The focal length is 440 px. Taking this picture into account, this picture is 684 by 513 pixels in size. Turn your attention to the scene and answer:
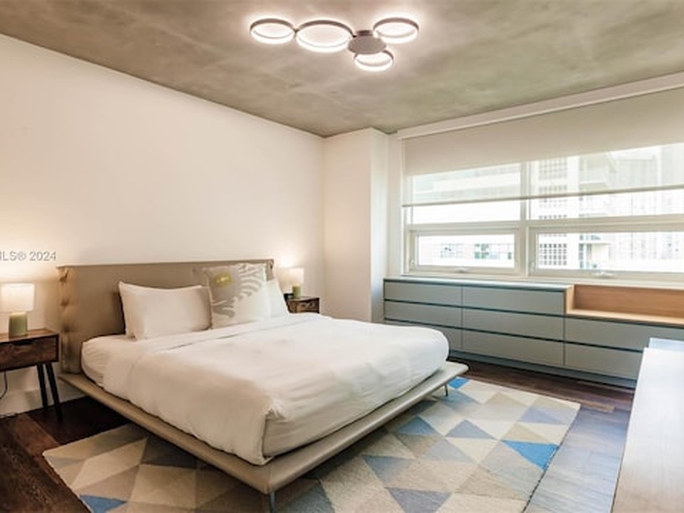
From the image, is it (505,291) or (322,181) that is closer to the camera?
(505,291)

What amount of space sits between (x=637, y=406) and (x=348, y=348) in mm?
1478

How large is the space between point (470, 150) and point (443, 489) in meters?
3.55

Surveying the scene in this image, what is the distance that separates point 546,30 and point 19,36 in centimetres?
340

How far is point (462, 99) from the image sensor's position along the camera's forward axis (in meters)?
4.07

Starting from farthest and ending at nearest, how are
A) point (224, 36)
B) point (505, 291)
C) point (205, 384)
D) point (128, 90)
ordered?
point (505, 291), point (128, 90), point (224, 36), point (205, 384)

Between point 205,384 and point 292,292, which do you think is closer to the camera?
point 205,384

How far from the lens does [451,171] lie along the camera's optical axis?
489cm

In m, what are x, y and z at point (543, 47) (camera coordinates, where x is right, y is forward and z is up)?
(1.38, 3.03, 1.43)

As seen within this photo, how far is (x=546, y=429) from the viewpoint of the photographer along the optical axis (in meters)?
2.73

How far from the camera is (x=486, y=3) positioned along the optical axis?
8.08 ft

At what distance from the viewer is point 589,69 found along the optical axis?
342cm

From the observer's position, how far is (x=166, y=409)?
2.16 metres

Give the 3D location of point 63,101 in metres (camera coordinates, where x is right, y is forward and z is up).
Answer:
(-2.00, 3.08, 1.11)

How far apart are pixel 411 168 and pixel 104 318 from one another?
3.57 metres

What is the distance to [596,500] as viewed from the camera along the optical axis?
199 centimetres

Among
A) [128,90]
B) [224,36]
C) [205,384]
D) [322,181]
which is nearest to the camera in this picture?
[205,384]

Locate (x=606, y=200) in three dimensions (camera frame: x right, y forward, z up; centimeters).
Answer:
(239, 404, 51)

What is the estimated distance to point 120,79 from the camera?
134 inches

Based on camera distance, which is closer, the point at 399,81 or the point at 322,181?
the point at 399,81

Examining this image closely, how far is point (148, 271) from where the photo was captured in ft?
11.3

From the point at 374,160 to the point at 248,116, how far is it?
1.48 m

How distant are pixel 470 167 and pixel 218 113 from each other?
265 cm
